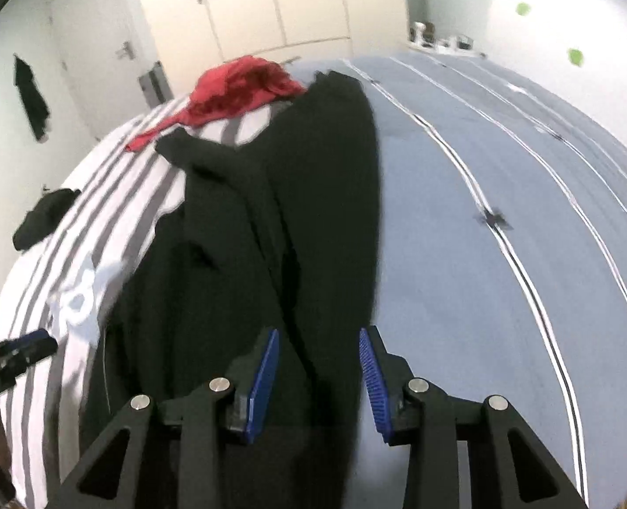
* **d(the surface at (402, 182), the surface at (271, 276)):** 7.5 inches
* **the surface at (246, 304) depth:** 8.3 inches
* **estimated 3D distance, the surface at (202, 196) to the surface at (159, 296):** 5.2 inches
